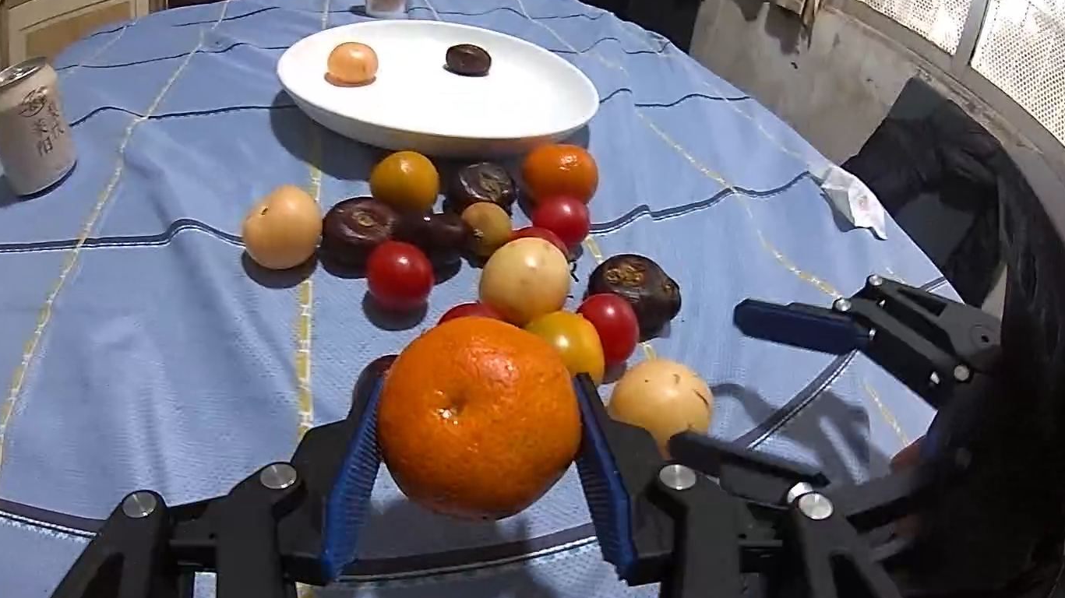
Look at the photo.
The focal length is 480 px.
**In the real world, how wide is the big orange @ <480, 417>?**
Roughly 0.044 m.

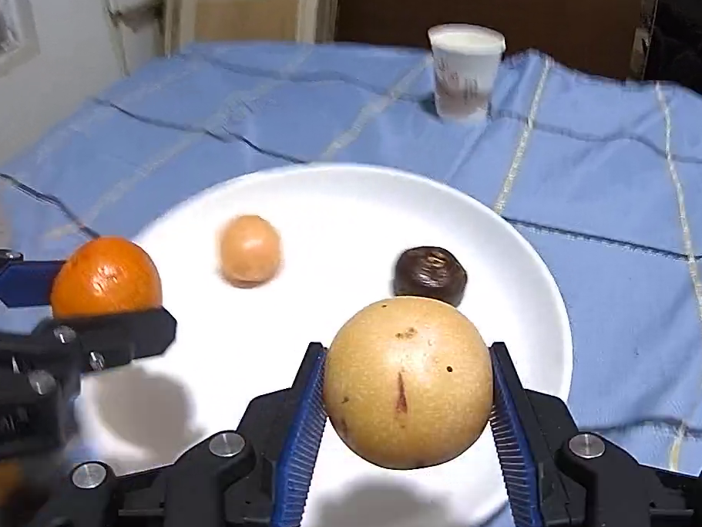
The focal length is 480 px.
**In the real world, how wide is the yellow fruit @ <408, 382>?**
Roughly 0.038 m.

